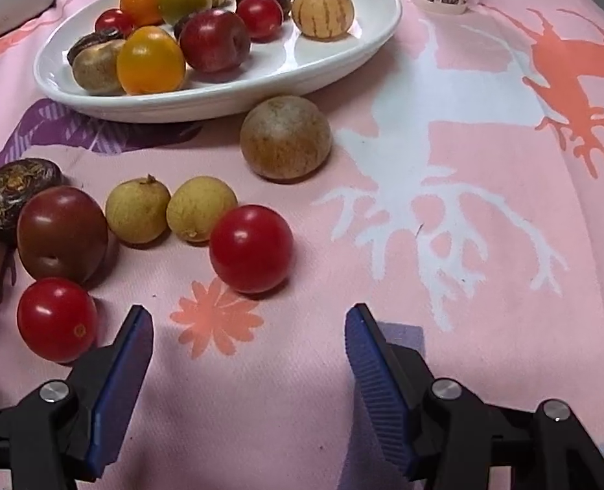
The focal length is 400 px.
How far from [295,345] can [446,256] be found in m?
0.066

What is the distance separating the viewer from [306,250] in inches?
5.99

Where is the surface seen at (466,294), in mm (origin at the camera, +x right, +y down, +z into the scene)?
(61, 19, 137)

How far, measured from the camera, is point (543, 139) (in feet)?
0.580

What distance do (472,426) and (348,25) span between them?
0.241 metres

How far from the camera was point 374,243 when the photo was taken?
152 mm

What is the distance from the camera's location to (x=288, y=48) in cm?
23.3

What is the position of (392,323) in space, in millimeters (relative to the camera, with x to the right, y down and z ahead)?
(32, 27, 135)

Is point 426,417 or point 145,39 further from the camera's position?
point 145,39

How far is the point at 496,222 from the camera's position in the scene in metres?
0.153

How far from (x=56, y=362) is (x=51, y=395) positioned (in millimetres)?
59

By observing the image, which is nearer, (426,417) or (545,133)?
(426,417)

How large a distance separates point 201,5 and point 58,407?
10.97 inches

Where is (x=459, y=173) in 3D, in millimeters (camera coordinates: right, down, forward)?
(72, -31, 169)

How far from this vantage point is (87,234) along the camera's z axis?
0.434ft

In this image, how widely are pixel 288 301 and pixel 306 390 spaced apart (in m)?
0.033

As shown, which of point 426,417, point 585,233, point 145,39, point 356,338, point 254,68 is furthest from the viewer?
point 254,68

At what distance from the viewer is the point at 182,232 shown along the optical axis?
0.149 meters

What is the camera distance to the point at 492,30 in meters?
0.250

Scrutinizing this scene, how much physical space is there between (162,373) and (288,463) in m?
0.052

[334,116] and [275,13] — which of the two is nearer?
[334,116]

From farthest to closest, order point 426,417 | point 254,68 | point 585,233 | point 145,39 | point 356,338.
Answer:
point 254,68 → point 145,39 → point 585,233 → point 356,338 → point 426,417

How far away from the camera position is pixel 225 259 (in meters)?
0.128
